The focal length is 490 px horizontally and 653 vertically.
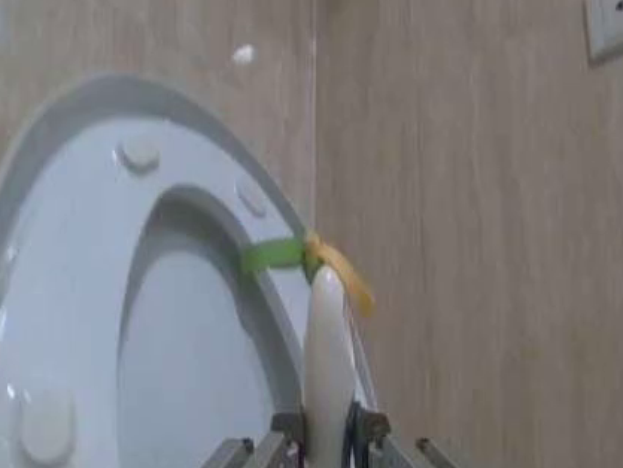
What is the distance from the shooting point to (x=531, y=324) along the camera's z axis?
0.722 m

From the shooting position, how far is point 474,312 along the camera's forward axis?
2.589 feet

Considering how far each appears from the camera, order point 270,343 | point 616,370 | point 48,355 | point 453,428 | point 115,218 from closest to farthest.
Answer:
1. point 48,355
2. point 115,218
3. point 270,343
4. point 616,370
5. point 453,428

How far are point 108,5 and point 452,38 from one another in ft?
1.974

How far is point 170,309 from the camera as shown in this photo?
17.68 inches

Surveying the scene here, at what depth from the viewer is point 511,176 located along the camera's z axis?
79.1 cm

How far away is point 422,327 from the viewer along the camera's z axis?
0.848 m

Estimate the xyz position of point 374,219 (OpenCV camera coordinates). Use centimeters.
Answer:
(12.4, -2.1, 96.9)

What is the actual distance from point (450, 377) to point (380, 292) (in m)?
0.188

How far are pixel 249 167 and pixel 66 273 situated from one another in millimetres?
252

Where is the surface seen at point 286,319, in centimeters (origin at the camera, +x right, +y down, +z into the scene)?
(-2.6, 6.5, 48.6)

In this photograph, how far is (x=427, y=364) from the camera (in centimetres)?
82.9

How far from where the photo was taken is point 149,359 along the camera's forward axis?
0.414m

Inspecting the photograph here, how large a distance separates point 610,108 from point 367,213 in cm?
43.7

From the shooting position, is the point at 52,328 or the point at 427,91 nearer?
the point at 52,328

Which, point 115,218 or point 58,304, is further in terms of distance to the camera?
point 115,218

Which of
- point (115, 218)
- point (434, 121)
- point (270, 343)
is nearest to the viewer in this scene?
point (115, 218)

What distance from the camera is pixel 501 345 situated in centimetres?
74.7

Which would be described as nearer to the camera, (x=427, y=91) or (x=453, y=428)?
(x=453, y=428)

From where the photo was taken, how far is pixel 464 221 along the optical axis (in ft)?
2.737

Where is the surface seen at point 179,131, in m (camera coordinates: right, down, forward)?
(-0.137, -0.079, 0.506)

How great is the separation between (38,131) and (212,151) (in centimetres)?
17.7

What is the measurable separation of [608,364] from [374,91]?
594mm
